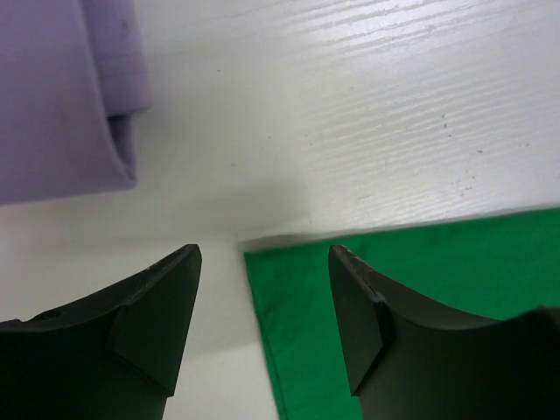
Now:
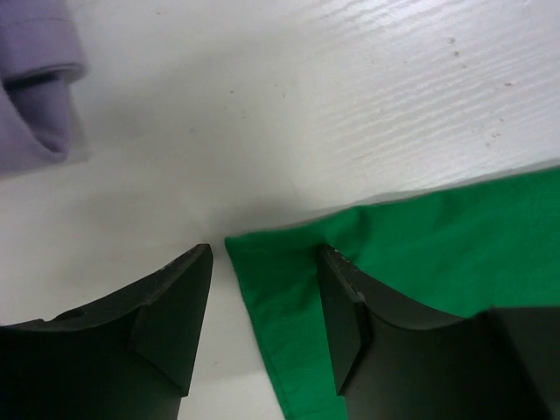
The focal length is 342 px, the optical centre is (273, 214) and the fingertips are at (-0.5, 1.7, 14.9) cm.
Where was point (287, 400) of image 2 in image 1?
[283, 396]
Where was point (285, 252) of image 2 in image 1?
[294, 267]
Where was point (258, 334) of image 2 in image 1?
[265, 335]
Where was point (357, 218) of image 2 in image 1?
[357, 244]
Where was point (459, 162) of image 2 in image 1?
[440, 206]
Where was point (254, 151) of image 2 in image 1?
[280, 187]
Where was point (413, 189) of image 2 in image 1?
[403, 223]
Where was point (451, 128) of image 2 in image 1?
[437, 180]
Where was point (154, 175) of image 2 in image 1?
[192, 199]
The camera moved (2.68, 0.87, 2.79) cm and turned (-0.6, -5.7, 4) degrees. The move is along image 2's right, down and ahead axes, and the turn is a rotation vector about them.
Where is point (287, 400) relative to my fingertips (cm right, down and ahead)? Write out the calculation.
In image 1: (283, 396)
Lens distortion: small
Without the rotation = (283, 396) rotated by (0.6, 5.7, -4) degrees = (330, 391)
Parallax in x = 330 − 287 = 43 px
Pixels from centre = 330 − 273 = 57 px
Depth = (focal length × move right − pixels from centre × move ahead) / parallax = (342 × 2.68 − 57 × 2.79) / 43 = (916.56 − 159.03) / 43 = 757.53 / 43 = 17.6 cm
Right of the camera = (x − centre x) × depth / focal length = (287 − 273) × 17.6 / 342 = 0.7 cm
Down from the camera = (y − centre y) × depth / focal length = (400 − 214) × 17.6 / 342 = 9.6 cm
Offset = (right, down, depth) − fingertips = (0.7, 9.6, 17.6) − (-0.5, 1.7, 14.9) = (1.2, 7.9, 2.7) cm
Between the fingers? no
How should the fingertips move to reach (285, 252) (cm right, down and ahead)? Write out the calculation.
In image 1: (294, 267)
Lens distortion: small
Without the rotation = (294, 267) rotated by (0.6, 5.7, -4) degrees = (332, 261)
Parallax in x = 332 − 285 = 47 px
Pixels from centre = 332 − 273 = 59 px
Depth = (focal length × move right − pixels from centre × move ahead) / parallax = (342 × 2.68 − 59 × 2.79) / 47 = (916.56 − 164.61) / 47 = 751.95 / 47 = 16.0 cm
Right of the camera = (x − centre x) × depth / focal length = (285 − 273) × 16.0 / 342 = 0.6 cm
Down from the camera = (y − centre y) × depth / focal length = (252 − 214) × 16.0 / 342 = 1.8 cm
Offset = (right, down, depth) − fingertips = (0.6, 1.8, 16.0) − (-0.5, 1.7, 14.9) = (1.1, 0.1, 1.1) cm
Between the fingers? maybe
